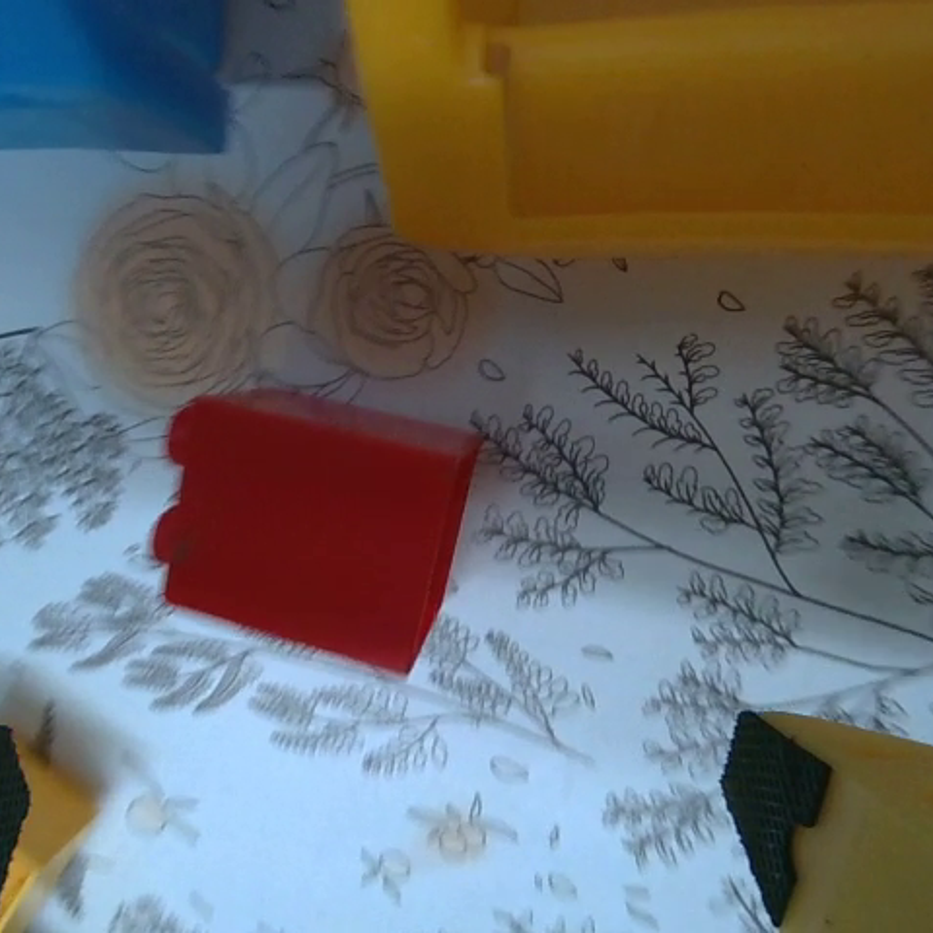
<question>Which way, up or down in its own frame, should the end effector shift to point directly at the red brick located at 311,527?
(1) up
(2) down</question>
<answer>(1) up</answer>
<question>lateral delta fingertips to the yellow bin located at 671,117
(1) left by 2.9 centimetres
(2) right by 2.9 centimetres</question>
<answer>(2) right by 2.9 centimetres</answer>
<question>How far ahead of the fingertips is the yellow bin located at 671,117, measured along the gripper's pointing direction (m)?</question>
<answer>0.013 metres</answer>
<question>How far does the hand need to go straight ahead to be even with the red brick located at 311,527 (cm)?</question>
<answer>2.1 centimetres</answer>
